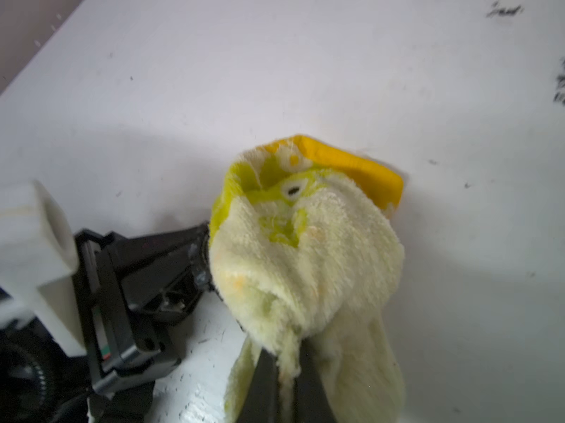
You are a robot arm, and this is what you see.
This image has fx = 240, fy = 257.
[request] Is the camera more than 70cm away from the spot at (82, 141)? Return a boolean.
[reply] False
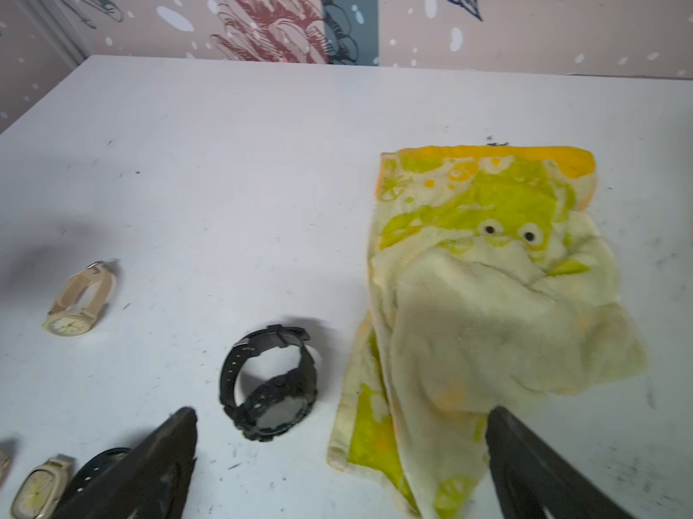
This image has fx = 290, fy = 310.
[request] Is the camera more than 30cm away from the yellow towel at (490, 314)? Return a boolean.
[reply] False
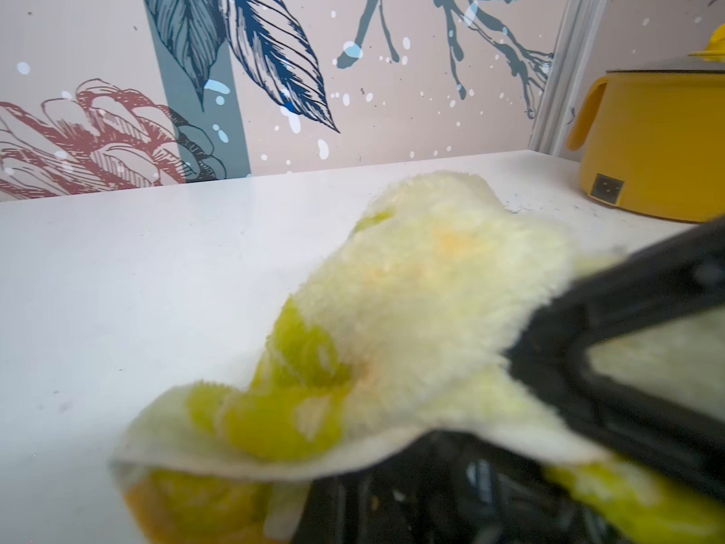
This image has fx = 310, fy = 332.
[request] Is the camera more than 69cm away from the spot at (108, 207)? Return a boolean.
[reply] False
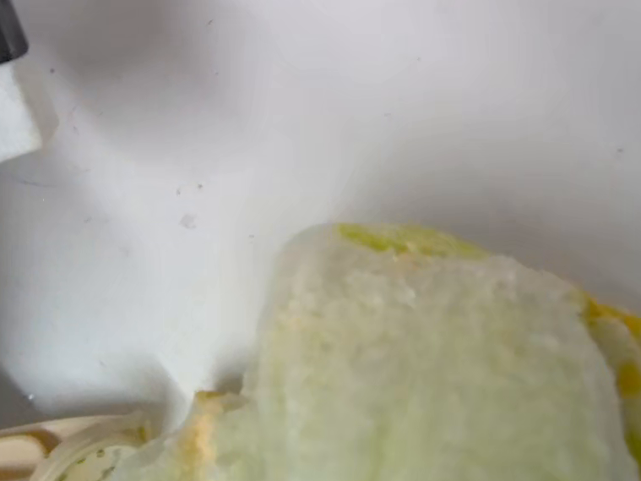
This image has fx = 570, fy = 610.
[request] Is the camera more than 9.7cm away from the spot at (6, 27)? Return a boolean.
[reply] True
